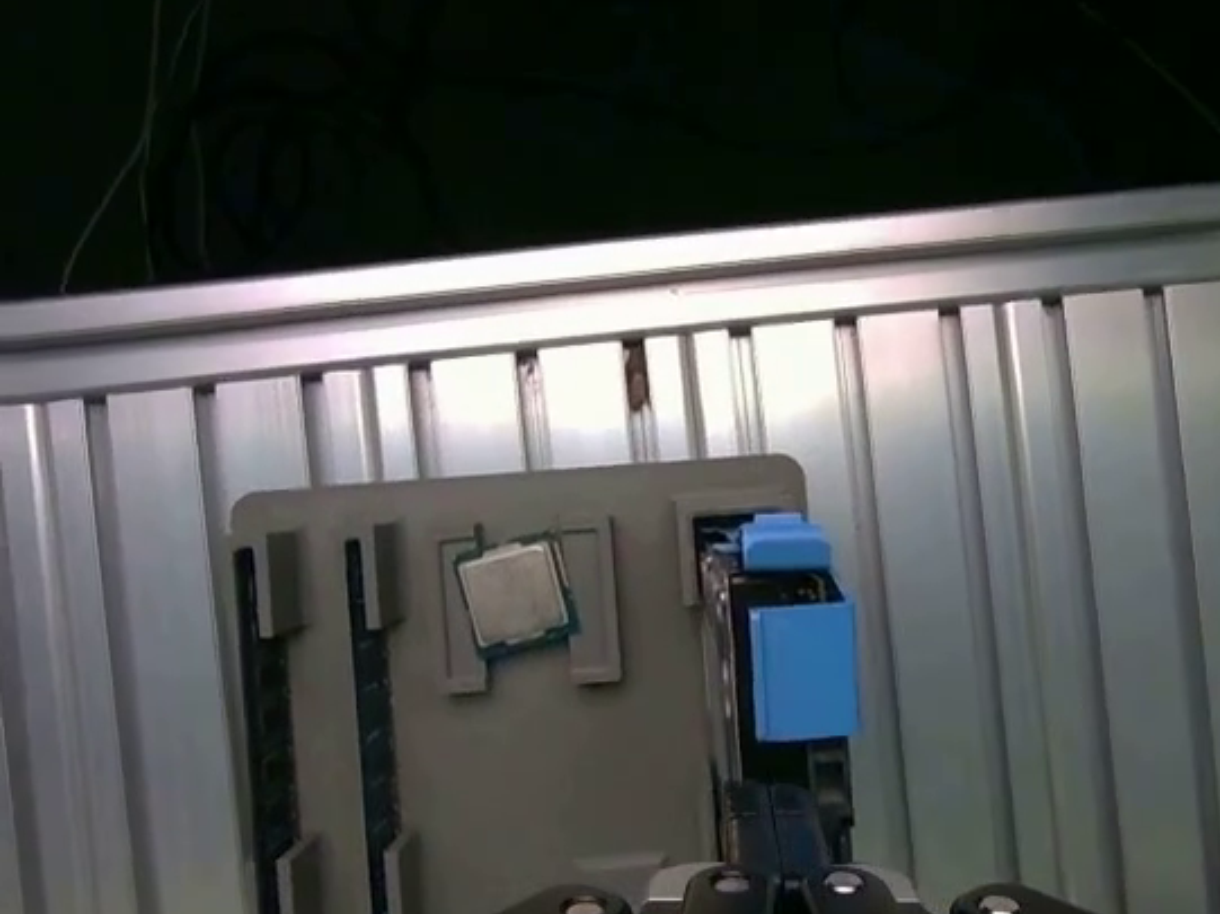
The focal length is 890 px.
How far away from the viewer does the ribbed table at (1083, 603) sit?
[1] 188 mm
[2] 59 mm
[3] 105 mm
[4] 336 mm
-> 4
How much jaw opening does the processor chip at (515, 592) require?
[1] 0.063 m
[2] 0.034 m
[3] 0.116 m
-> 2
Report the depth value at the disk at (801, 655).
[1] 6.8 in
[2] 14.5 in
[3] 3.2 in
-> 1
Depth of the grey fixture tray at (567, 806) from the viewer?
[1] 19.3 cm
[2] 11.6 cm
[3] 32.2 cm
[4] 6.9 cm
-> 3
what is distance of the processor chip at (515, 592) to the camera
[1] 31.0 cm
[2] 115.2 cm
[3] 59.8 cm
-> 1
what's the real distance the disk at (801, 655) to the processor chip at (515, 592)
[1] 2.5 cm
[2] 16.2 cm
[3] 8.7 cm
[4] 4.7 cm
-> 2
